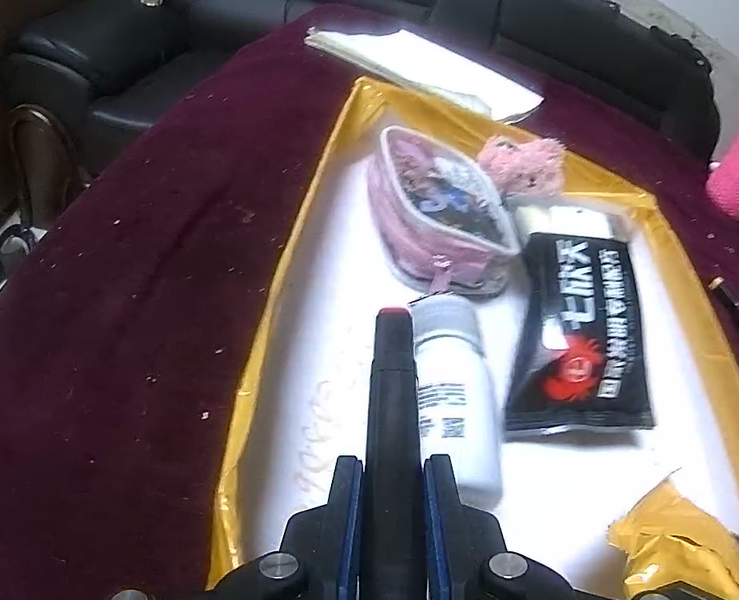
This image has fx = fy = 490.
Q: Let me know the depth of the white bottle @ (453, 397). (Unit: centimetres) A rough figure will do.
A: 14
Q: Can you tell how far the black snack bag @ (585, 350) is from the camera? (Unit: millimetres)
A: 174
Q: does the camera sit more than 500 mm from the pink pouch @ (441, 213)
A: no
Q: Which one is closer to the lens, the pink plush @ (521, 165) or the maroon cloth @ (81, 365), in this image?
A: maroon cloth
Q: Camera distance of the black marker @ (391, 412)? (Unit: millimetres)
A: 129
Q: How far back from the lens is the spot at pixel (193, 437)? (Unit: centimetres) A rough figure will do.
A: 14
